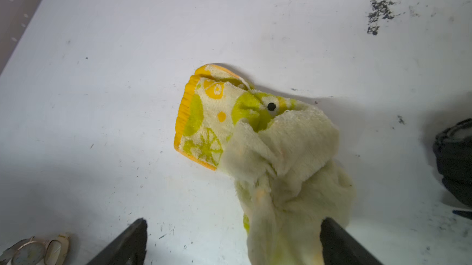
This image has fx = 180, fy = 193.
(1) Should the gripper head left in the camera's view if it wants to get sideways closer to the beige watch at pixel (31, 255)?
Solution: yes
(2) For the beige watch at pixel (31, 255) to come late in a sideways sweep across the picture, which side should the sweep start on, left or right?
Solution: right
